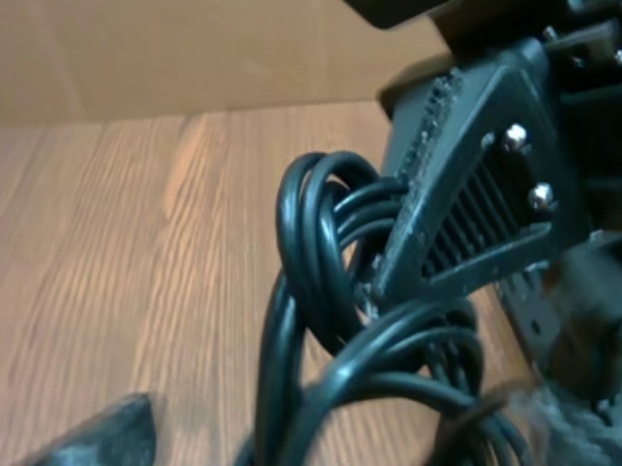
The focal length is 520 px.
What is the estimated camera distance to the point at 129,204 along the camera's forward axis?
68.3 cm

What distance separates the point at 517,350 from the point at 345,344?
41.6cm

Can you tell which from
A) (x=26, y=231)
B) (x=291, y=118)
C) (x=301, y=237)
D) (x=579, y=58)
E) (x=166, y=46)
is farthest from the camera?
(x=291, y=118)

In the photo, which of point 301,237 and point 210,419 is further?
point 210,419

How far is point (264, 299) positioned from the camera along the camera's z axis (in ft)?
1.808

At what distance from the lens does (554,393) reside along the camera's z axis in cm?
41.4

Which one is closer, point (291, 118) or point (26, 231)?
point (26, 231)

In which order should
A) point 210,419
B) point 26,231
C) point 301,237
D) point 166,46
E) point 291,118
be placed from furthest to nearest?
1. point 291,118
2. point 166,46
3. point 26,231
4. point 210,419
5. point 301,237

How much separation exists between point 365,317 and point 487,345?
39.5 centimetres

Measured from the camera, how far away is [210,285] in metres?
0.570

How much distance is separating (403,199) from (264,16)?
2.225ft

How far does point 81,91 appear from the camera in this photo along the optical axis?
808 millimetres

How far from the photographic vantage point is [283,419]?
0.116 m

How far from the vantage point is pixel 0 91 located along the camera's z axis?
31.68 inches

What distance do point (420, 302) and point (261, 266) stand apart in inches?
18.08

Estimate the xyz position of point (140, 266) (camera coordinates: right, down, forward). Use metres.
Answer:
(-0.190, 0.038, 0.600)

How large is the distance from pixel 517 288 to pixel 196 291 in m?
0.335

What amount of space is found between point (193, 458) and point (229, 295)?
17.5 centimetres

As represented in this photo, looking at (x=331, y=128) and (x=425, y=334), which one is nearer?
(x=425, y=334)

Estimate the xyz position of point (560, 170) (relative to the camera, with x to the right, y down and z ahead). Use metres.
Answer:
(0.076, -0.019, 0.151)

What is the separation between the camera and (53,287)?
0.585 m

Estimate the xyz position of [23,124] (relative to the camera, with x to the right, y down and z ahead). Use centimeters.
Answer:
(-44.2, -16.7, 84.0)

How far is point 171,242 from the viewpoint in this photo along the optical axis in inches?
24.66
